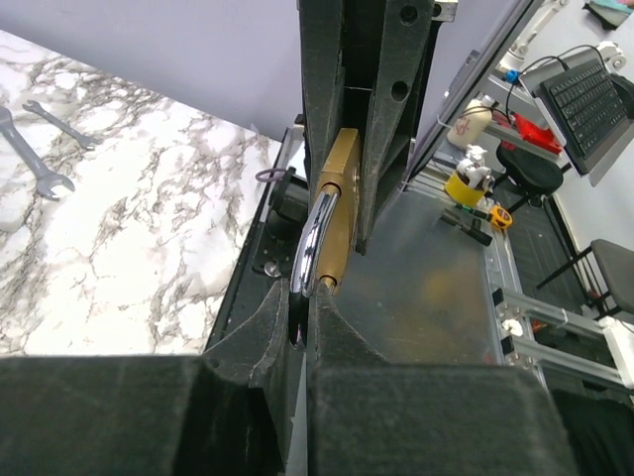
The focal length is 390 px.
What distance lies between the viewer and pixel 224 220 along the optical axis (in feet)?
2.237

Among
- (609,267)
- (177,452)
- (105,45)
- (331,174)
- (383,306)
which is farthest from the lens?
(609,267)

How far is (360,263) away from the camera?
73.3 cm

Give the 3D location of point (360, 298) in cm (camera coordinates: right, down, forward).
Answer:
(7.1, 9.8, 68.3)

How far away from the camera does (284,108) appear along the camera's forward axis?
85.0 cm

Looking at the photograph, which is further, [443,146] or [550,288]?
[550,288]

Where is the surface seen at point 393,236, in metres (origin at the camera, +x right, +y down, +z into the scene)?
(0.155, -0.013, 0.812)

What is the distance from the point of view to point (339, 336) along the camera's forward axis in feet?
0.300

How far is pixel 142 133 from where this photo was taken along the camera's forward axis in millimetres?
736

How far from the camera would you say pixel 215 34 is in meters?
0.749

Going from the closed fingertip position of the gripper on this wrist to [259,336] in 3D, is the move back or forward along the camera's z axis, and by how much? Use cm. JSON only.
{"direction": "back", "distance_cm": 5.8}

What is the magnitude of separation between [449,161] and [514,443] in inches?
44.08

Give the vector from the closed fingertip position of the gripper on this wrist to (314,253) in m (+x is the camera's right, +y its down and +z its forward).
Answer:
(0.005, -0.015, -0.010)

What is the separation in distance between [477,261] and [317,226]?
0.797 metres

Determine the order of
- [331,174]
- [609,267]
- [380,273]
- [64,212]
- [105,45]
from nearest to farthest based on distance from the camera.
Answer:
[331,174] → [64,212] → [380,273] → [105,45] → [609,267]

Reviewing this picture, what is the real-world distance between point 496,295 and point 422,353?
0.250m

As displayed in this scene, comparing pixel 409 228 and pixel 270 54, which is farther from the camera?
pixel 409 228

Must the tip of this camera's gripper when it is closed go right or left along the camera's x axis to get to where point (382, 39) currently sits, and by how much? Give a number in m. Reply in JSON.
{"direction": "right", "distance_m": 0.036}

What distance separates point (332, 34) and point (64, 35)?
86.9cm

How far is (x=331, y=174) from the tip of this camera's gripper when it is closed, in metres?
0.050

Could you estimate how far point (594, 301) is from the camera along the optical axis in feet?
7.403

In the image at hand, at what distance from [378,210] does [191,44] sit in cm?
73.6

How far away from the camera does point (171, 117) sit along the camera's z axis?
793 mm

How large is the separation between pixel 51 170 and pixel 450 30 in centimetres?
72.1

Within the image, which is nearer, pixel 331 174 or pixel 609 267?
pixel 331 174

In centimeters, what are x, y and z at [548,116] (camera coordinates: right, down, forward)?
(32.8, -18.1, 55.0)

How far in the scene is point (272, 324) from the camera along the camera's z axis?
0.099 metres
